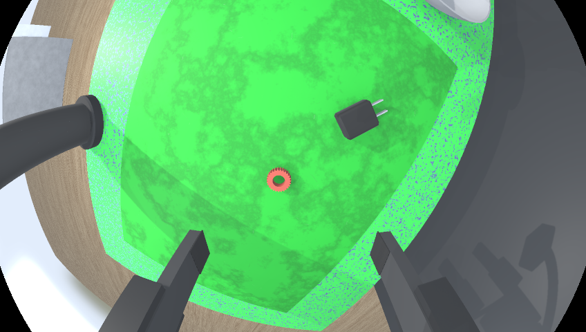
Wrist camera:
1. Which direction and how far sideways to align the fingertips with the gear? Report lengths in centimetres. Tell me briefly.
Around 1.5 centimetres to the left.
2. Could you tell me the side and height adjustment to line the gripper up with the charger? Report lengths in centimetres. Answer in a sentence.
Shift it 6.7 centimetres to the right and 6.8 centimetres up.
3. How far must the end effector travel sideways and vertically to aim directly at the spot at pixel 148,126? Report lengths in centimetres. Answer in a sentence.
Move the gripper 18.4 centimetres to the left and 6.7 centimetres up.
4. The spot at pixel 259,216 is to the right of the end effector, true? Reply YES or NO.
NO.
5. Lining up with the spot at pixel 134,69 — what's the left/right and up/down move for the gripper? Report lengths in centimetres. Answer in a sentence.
Slide 20.7 centimetres to the left and 14.7 centimetres up.
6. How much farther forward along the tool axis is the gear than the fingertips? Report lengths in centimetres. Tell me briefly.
11.0 centimetres forward.
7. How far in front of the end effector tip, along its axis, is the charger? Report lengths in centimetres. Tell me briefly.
Estimated 9.6 centimetres.
